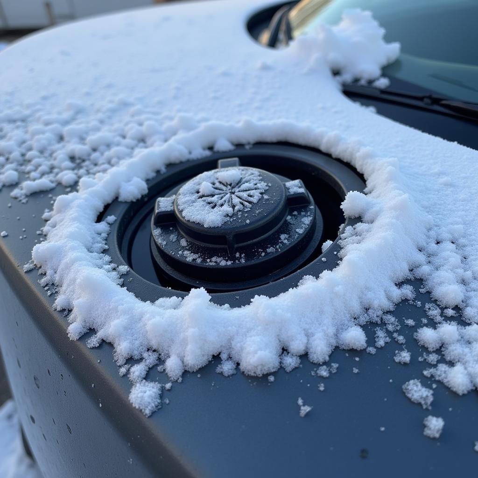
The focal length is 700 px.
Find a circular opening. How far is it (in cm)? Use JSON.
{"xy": [266, 159], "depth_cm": 43.9}
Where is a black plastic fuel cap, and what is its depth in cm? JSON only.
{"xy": [235, 226], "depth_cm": 35.2}
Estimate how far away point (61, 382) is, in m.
0.338
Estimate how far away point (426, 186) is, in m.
0.389
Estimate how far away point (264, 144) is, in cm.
45.0
